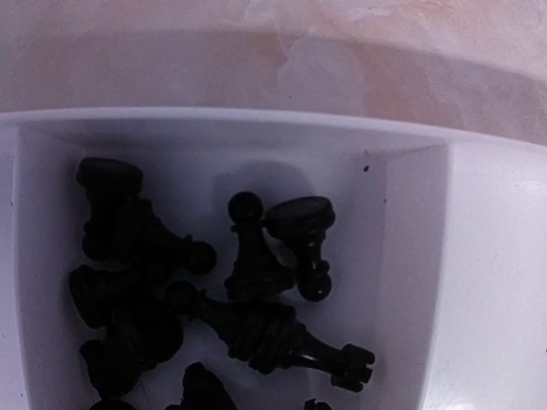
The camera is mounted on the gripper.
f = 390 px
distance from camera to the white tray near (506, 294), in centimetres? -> 10.2 cm
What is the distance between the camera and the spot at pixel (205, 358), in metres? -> 0.095 m
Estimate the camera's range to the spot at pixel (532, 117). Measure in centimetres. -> 10.4 cm
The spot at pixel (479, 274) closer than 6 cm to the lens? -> nope
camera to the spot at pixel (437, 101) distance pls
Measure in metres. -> 0.101 m
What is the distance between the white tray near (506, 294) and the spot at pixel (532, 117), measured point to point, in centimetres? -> 5.6 cm
